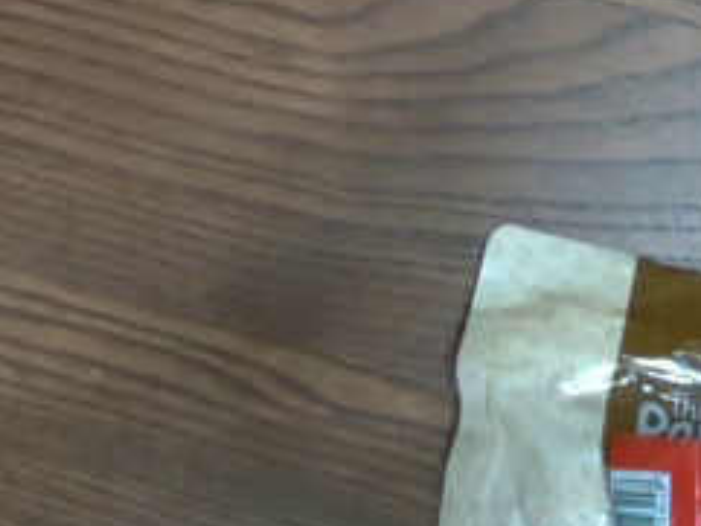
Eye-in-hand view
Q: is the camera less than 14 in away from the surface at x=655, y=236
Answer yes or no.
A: yes
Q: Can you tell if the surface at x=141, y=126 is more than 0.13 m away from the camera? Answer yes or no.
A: yes
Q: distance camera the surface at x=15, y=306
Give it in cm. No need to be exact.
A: That's 30 cm.
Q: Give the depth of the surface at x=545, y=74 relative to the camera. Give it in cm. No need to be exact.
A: Around 28 cm.
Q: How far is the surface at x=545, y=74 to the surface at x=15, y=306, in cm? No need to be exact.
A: Approximately 18 cm.
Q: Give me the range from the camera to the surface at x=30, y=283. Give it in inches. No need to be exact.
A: 12 in.
